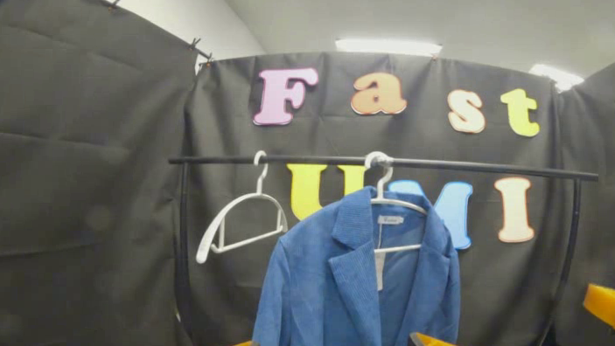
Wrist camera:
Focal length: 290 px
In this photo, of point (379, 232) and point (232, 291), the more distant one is point (232, 291).
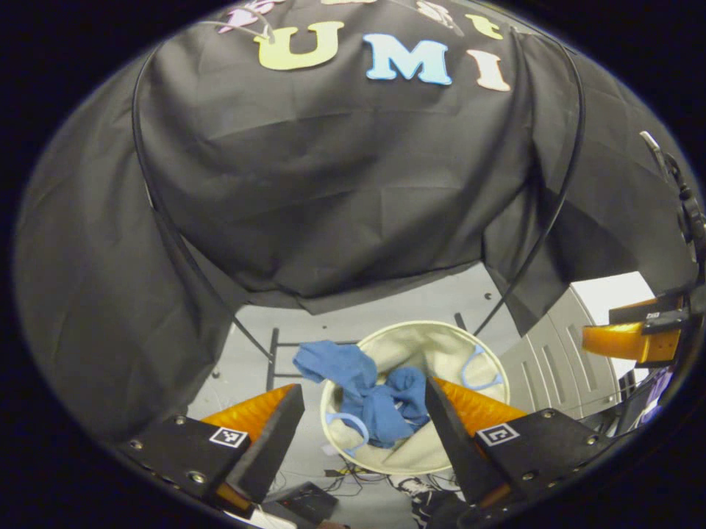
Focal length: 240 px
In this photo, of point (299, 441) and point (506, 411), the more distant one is point (299, 441).
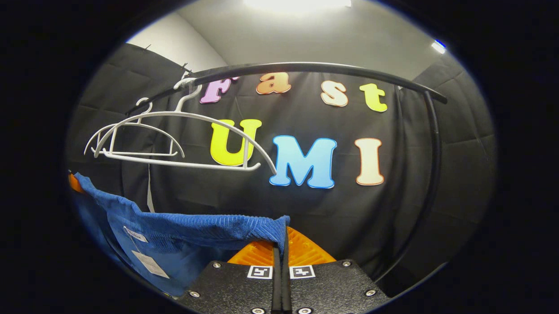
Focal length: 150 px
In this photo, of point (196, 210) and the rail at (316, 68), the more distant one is point (196, 210).
